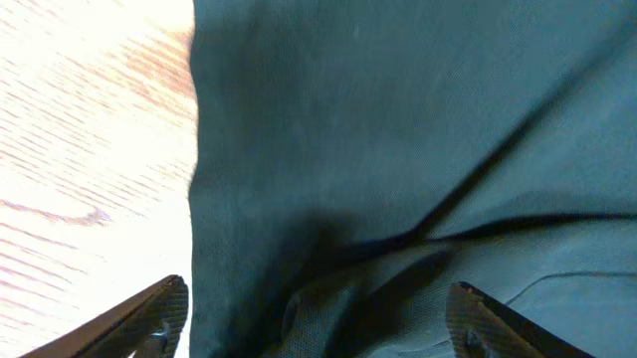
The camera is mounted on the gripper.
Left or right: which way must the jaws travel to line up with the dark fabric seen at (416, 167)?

Pretty sure it's right.

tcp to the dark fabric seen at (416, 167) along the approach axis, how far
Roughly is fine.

About 0.07 meters, forward only.

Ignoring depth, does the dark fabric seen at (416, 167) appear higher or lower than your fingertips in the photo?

In the photo, the dark fabric seen at (416, 167) appears higher than the fingertips.

